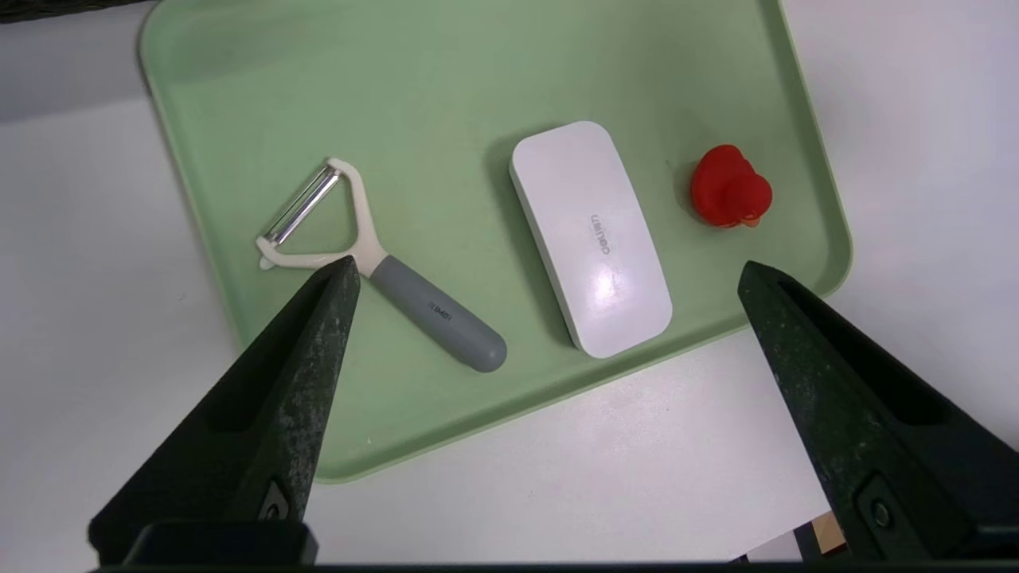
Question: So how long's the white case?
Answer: 5.1 inches

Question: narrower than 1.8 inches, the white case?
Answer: No

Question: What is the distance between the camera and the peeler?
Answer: 10.7 inches

